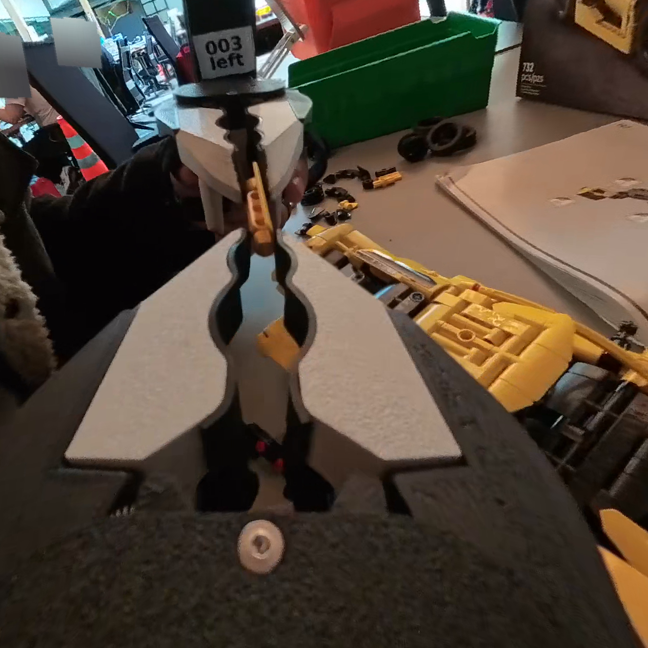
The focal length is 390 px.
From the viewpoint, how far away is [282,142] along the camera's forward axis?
168mm

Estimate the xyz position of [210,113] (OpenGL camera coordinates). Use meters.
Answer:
(-0.062, 0.115, -0.195)

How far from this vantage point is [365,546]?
2.15 inches

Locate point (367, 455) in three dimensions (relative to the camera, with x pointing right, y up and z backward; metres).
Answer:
(0.006, -0.021, -0.069)

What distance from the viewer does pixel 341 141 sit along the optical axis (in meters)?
0.568

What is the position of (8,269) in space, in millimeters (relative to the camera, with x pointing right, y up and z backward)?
(-207, 36, -228)

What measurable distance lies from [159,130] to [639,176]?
1.264 ft

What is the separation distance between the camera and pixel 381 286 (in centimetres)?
23.8

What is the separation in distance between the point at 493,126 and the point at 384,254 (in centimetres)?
38.4

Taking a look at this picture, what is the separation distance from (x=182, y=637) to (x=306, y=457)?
0.037 metres

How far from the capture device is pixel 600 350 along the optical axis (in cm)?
20.4

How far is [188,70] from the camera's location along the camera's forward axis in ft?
8.608

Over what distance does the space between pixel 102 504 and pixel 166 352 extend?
0.103 ft

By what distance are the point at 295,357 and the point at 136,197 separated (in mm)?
204

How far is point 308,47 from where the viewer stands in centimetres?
101.0

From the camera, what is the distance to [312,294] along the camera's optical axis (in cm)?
10.1

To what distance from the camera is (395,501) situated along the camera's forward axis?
6.7 centimetres
